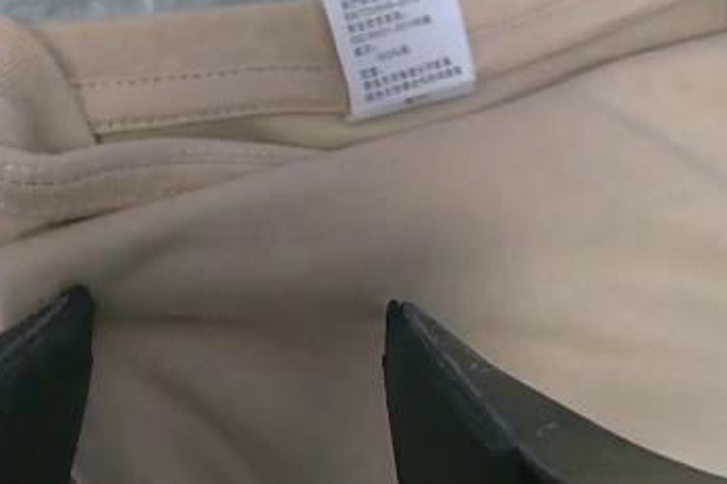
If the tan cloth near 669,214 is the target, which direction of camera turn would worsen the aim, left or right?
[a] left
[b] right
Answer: [a] left
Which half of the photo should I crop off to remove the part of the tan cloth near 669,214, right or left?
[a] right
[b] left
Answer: [a] right
